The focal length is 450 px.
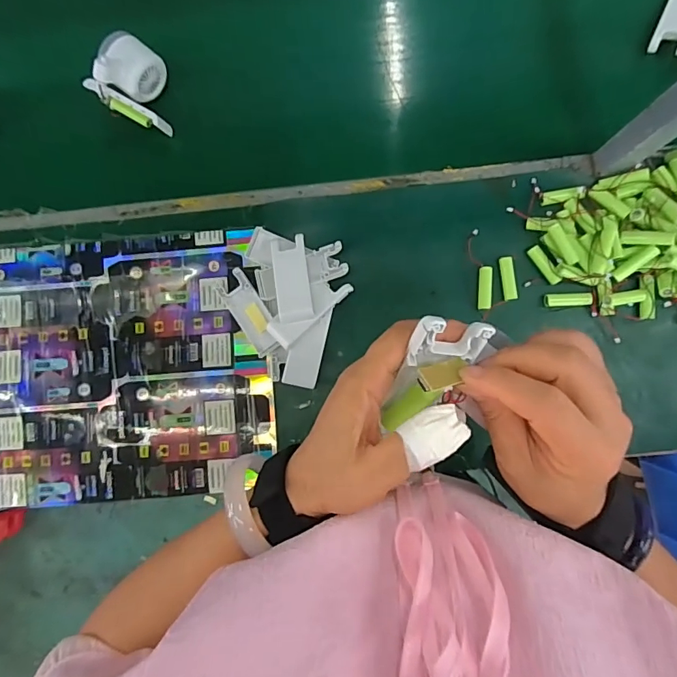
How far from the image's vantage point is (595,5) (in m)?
0.590

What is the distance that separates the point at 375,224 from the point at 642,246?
11.49 inches

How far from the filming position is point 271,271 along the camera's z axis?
1.736 feet

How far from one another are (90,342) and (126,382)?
2.67 inches

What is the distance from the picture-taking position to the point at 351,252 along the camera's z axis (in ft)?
1.742

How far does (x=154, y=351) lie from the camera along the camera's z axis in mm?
551

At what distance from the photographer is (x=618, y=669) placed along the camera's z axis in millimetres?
199

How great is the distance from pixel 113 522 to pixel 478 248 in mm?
1294

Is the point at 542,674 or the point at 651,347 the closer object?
the point at 542,674

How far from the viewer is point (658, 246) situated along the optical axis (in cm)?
48.5

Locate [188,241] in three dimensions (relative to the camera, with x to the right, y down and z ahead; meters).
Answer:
(-0.183, -0.118, 0.553)

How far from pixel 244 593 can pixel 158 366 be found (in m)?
0.393

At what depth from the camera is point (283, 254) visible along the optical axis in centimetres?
52.8

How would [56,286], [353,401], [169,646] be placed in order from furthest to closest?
[56,286], [353,401], [169,646]

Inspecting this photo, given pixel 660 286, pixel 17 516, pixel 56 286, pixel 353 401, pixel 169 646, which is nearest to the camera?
pixel 169 646

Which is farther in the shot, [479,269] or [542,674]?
[479,269]

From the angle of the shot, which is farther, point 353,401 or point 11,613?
point 11,613

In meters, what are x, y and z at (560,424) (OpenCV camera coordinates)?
(0.106, 0.041, 0.217)

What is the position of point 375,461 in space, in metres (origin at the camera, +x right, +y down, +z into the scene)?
(0.018, 0.062, 0.227)

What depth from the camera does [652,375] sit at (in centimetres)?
51.6

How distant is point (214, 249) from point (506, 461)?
16.62 inches

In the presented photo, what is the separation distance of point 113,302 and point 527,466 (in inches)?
19.81

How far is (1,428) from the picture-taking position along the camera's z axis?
551 mm
